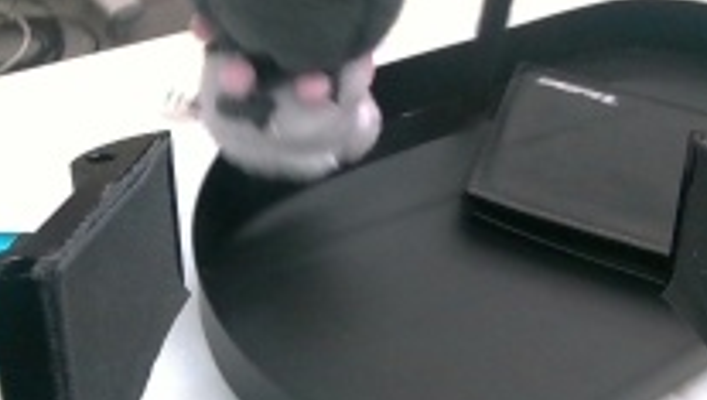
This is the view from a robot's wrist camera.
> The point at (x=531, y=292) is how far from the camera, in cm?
25.8 cm
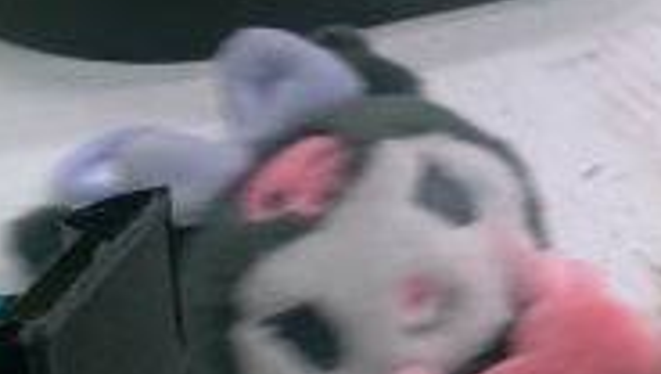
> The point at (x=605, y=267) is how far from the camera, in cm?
19.2 cm
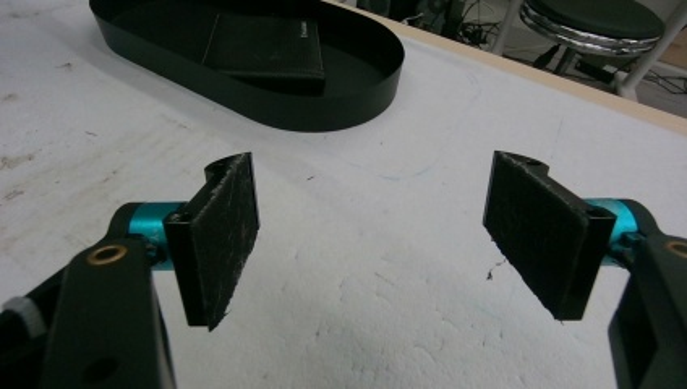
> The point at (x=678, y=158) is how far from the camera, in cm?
26.9 cm
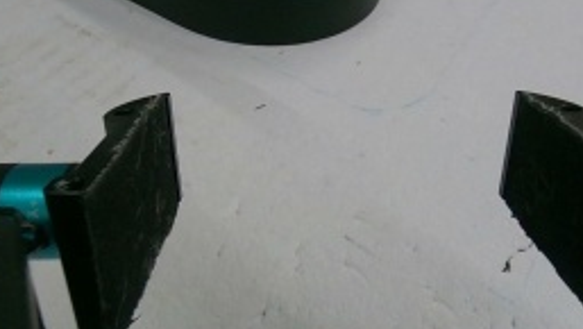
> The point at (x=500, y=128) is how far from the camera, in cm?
23.1 cm
